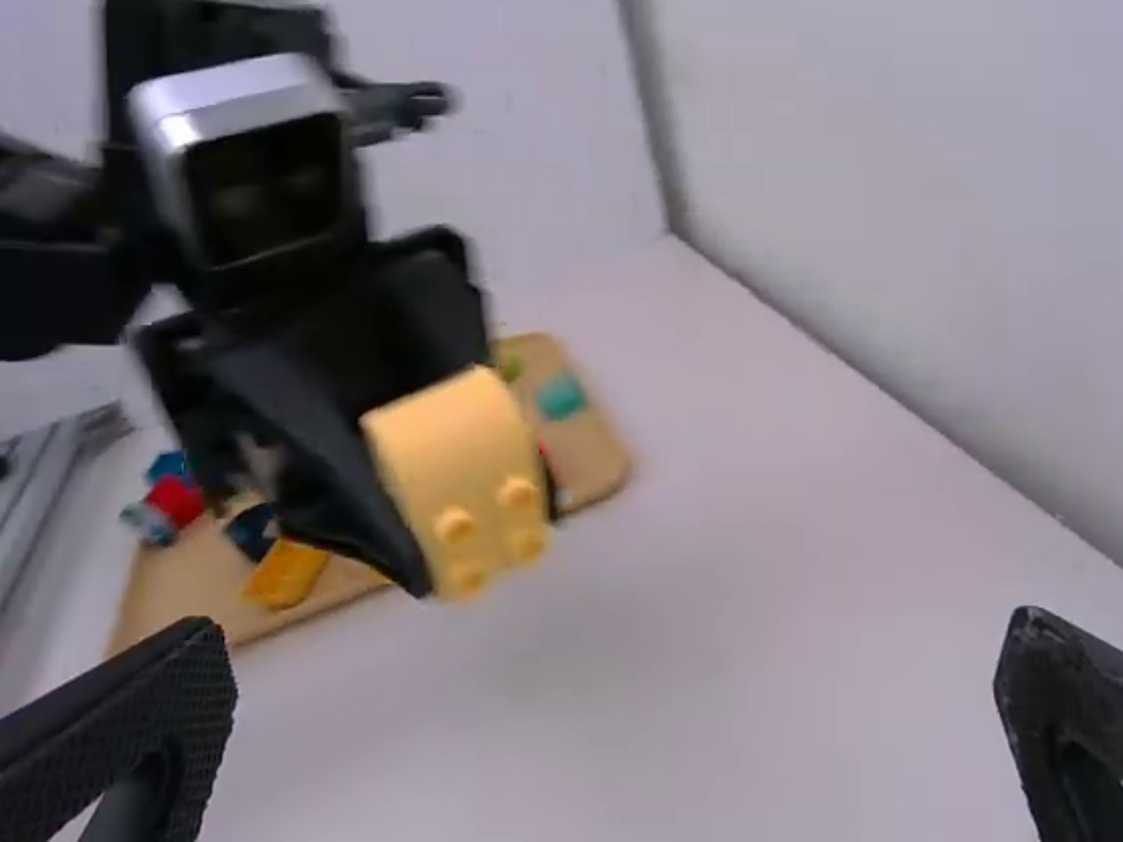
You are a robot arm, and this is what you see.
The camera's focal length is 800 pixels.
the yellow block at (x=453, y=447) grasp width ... 34 millimetres
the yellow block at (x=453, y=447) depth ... 176 millimetres
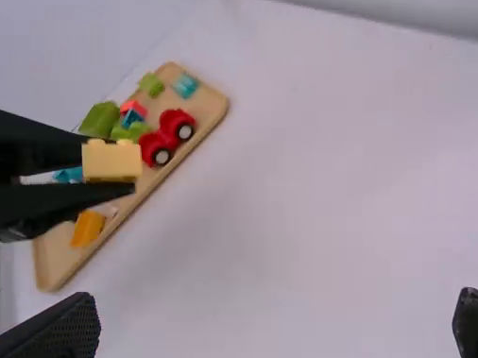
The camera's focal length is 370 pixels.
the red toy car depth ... 517 millimetres
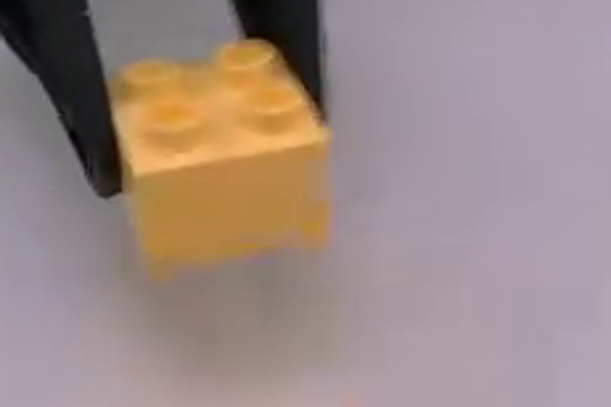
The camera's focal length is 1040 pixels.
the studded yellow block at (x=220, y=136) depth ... 162 millimetres
